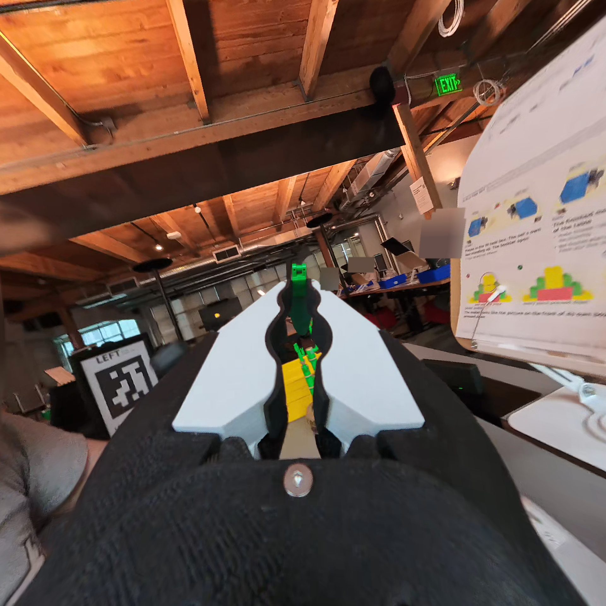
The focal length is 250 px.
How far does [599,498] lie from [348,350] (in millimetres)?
387

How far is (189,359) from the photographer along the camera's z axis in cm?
8.3

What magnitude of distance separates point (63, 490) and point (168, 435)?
493 millimetres

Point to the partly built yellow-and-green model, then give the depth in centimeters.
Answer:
(296, 387), 65.8 centimeters

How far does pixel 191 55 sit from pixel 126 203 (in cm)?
153.7

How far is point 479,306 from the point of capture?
39.5cm

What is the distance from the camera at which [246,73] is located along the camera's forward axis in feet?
9.05

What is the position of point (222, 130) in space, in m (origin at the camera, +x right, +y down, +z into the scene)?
(-0.931, -1.991, 2.934)

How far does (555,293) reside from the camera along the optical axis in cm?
29.3

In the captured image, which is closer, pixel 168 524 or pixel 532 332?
pixel 168 524

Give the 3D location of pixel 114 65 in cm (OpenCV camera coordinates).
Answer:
(-165.9, -209.6, 224.0)

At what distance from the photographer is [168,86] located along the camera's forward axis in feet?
8.53

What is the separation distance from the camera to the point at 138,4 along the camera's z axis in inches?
74.66

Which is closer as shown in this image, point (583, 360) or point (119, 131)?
point (583, 360)

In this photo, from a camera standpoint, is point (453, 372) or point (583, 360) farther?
point (453, 372)

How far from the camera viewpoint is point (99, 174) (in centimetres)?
271.7

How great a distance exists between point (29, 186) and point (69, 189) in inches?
13.66

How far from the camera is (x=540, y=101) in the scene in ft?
1.09
